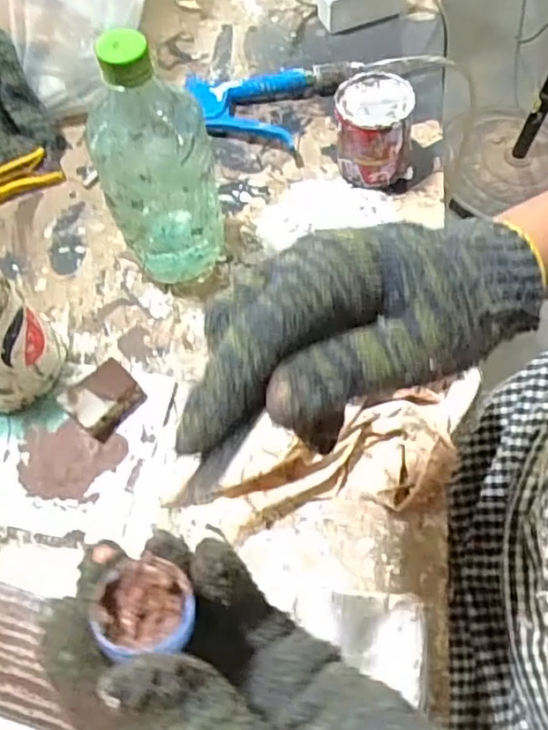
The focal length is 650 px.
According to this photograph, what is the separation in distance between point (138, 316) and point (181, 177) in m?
0.143

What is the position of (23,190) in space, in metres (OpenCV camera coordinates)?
(-0.233, -0.163, 0.604)

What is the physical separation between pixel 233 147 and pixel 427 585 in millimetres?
424

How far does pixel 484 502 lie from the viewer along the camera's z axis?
0.507 meters

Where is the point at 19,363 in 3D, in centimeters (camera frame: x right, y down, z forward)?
(-18.1, -0.2, 47.4)

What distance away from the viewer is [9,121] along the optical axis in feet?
2.012

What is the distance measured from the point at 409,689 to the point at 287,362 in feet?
0.621

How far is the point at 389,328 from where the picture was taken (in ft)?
0.778

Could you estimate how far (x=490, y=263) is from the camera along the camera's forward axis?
25.1cm

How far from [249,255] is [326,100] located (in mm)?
204

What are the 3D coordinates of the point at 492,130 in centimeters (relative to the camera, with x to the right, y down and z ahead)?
(62.6, -67.4, 178.5)

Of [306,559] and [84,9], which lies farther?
[84,9]

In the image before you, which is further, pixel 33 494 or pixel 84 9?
pixel 84 9

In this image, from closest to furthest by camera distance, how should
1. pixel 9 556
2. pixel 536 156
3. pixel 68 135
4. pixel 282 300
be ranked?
1. pixel 282 300
2. pixel 9 556
3. pixel 68 135
4. pixel 536 156

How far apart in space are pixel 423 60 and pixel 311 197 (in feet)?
0.683

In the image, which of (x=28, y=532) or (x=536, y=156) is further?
(x=536, y=156)

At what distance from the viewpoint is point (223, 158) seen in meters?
0.614

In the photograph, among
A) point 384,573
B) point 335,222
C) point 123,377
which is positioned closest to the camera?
point 384,573

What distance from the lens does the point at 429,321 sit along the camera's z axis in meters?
0.235

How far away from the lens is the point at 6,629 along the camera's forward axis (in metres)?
0.326

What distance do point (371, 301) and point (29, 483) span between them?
1.123ft

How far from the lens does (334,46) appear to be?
69.5 centimetres

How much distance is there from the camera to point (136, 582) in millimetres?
231
